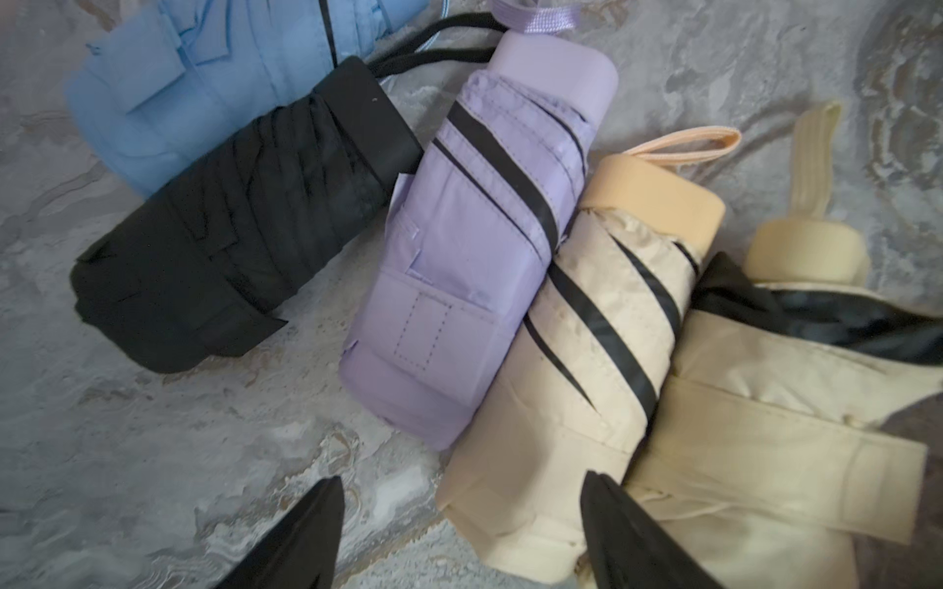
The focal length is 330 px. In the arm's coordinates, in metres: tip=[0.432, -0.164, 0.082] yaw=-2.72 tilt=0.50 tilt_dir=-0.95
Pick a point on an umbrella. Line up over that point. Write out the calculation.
Umbrella: pixel (565, 414)
Spot straight below the gripper: (472, 442)
Gap right in the image ≈ 0.033 m
Gap up in the image ≈ 0.014 m
Image right, in the arm's axes = (cos(yaw), sin(yaw)) = (cos(-2.72), sin(-2.72)) = (-0.912, -0.409)
Image up, in the arm's axes = (-sin(yaw), cos(yaw)) = (0.409, -0.912)
Move = gap right * image right + gap up * image up = 0.033 * (-0.912, -0.409) + 0.014 * (0.409, -0.912) = (-0.024, -0.026) m
New position = tip + move = (0.432, -0.164) + (-0.024, -0.026) = (0.408, -0.190) m
Distance to move = sqrt((-0.024)^2 + (-0.026)^2) = 0.035 m
Lined up to begin with (within 0.02 m)? 0.035 >= 0.02, so no
